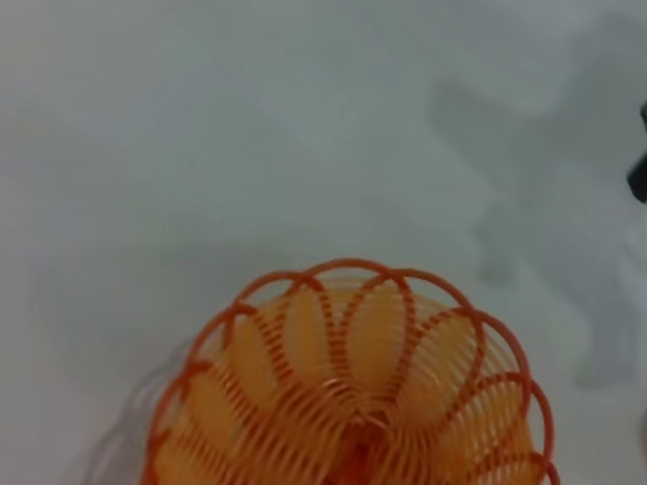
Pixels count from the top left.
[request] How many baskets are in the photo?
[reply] There is one basket.
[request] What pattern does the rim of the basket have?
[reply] Overlapping scalloped loops
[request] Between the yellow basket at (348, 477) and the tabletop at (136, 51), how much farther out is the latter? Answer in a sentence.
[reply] Subtracting the depth of the yellow basket at (348, 477) from that of the tabletop at (136, 51) gives 14.0 cm.
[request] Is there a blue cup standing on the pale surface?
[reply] No, there isn't.
